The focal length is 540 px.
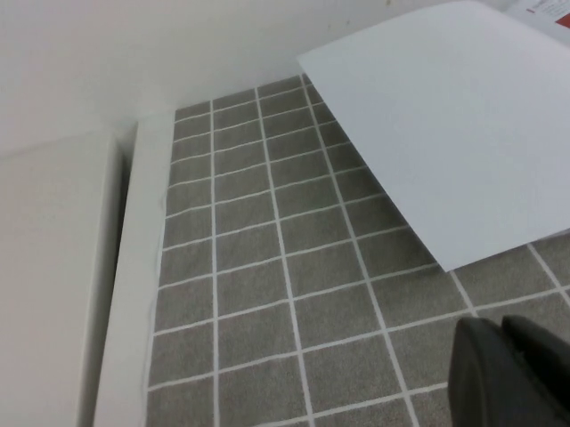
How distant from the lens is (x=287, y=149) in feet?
1.623

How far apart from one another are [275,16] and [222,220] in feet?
0.792

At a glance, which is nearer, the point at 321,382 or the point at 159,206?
the point at 321,382

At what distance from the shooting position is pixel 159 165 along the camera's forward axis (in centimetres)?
53.2

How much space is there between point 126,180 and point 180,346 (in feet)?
0.951

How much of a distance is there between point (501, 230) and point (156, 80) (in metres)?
0.408

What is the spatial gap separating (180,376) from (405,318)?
0.141 meters

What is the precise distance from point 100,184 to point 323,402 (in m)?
0.344

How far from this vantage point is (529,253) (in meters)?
0.331

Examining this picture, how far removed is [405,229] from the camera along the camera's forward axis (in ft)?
1.234

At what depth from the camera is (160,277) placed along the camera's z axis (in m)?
0.403

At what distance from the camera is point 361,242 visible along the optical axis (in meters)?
0.377

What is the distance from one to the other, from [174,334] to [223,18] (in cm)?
33.8

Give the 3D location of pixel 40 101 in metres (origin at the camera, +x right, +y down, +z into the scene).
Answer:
(-0.259, -0.129, 0.584)

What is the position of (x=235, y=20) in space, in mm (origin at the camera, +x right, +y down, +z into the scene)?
(-47, -204, 549)

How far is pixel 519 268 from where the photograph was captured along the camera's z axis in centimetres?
32.6

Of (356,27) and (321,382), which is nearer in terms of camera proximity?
(321,382)

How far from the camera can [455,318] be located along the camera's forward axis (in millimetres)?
311

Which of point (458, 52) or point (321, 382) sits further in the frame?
point (458, 52)

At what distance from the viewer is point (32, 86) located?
22.45 inches

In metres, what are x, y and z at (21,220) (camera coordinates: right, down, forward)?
(-0.248, -0.001, 0.519)
